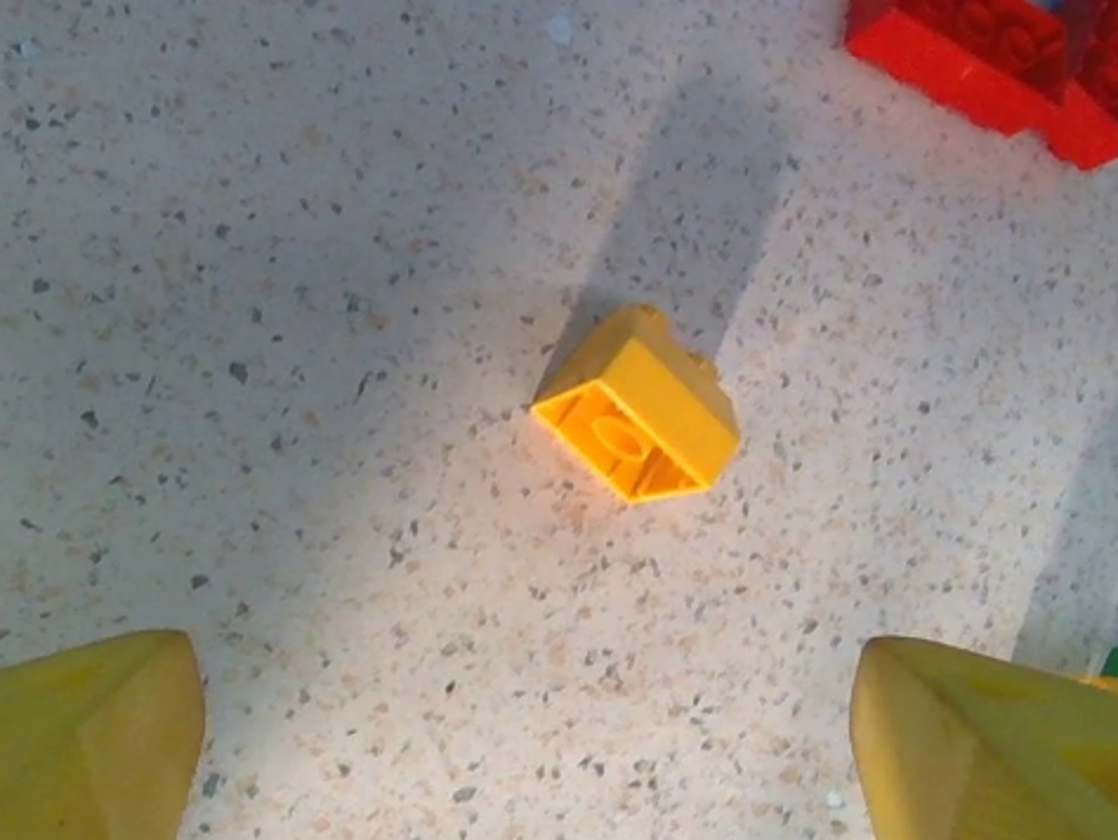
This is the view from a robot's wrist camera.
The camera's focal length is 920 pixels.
How wide should I open the fingers to get around the orange lego, in cm? Round it. roughly 4 centimeters
